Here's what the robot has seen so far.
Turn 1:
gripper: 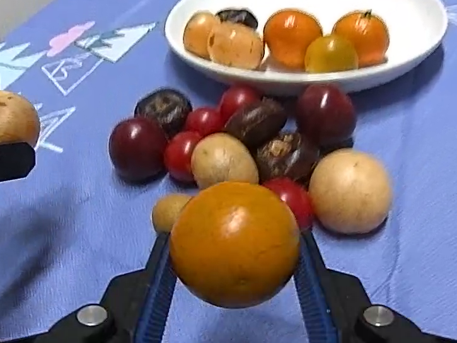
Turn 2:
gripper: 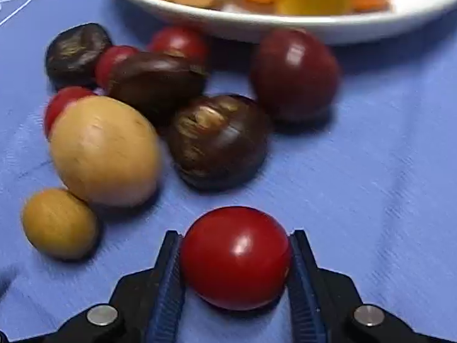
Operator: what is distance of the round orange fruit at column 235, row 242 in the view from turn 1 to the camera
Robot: Around 0.100 m.
